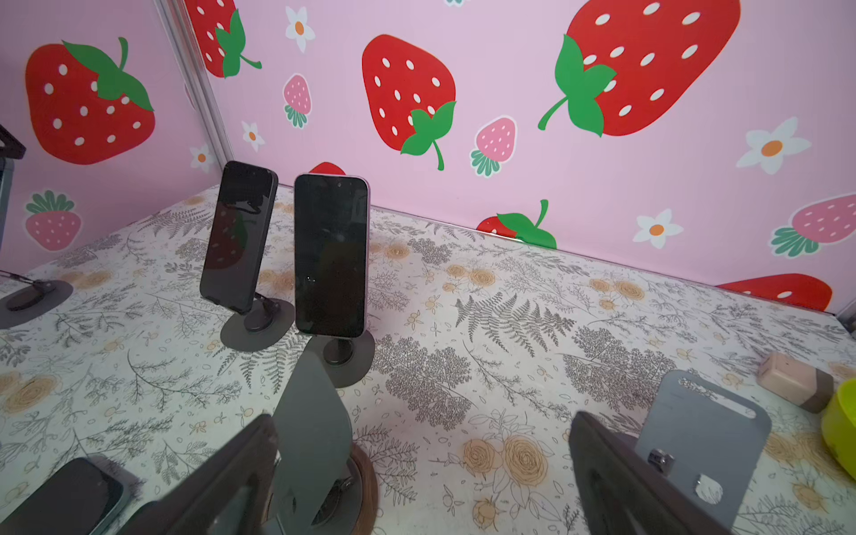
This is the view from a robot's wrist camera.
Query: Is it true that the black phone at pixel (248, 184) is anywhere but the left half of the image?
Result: No.
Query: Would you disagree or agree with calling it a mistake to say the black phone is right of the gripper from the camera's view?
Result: Agree.
